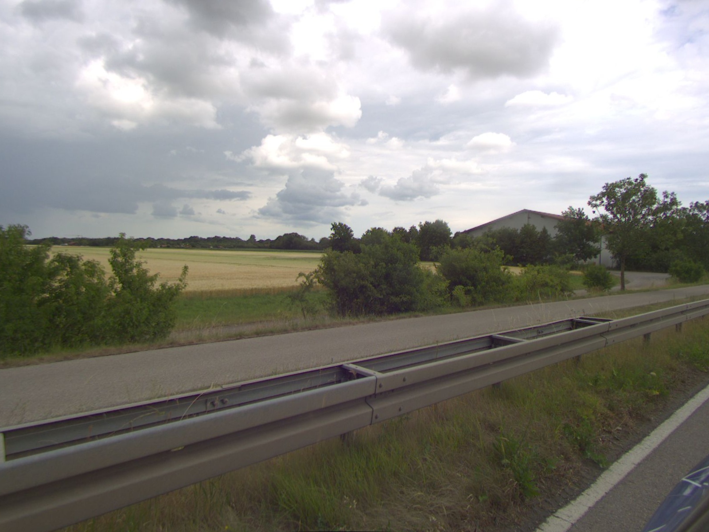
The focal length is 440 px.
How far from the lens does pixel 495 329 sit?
373 inches

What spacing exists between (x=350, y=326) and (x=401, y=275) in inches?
149

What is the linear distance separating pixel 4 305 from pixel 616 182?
1146 inches

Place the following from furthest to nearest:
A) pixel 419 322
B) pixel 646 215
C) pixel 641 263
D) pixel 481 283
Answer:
pixel 641 263
pixel 646 215
pixel 481 283
pixel 419 322

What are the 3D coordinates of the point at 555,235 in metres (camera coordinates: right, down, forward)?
(30.20, -4.41, 66.99)

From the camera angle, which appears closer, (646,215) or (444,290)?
(444,290)

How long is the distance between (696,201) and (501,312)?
177 ft

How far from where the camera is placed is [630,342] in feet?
22.6

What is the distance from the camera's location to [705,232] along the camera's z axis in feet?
164

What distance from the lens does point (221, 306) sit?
19.8m

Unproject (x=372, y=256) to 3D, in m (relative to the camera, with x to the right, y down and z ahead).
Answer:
(0.54, -0.25, 13.00)

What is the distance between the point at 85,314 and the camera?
7.59m

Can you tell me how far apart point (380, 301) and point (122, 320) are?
23.4 feet

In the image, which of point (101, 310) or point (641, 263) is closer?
point (101, 310)

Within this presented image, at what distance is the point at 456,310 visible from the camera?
44.1 ft

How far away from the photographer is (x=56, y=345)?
7160 mm

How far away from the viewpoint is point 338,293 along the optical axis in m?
13.0

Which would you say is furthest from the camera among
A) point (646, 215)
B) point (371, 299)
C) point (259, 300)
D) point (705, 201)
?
point (705, 201)

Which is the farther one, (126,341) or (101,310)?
(101,310)

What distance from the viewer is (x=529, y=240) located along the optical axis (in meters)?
67.7

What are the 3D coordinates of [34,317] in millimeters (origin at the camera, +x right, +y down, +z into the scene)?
(-5377, 833, 7262)

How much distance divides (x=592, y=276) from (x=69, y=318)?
25692mm

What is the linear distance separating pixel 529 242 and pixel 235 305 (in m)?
56.8
